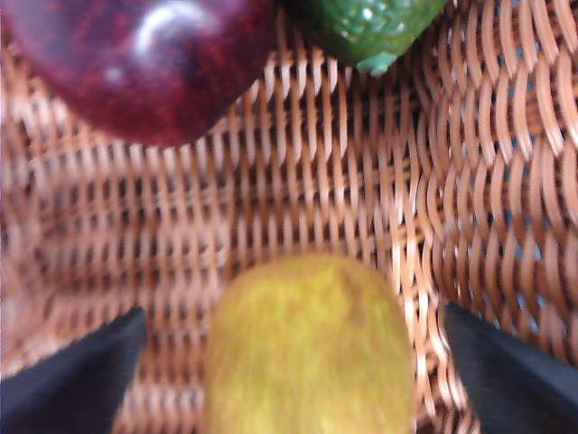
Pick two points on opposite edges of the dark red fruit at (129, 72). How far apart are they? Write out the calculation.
Real size ≈ 5.1 cm
Edges: (39, 72), (260, 72)
Size in pixels = 260 - 39 = 221 px
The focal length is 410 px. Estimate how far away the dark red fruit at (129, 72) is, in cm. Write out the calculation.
Depth = focal length · real size / size in pixels = 410 · 5.1 / 221 = 9.5 cm
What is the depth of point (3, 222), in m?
0.13
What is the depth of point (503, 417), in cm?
9.3
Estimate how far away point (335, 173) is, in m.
0.14
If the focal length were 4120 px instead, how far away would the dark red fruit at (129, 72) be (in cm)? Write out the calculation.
Depth = focal length · real size / size in pixels = 4120 · 5.1 / 221 = 95.1 cm
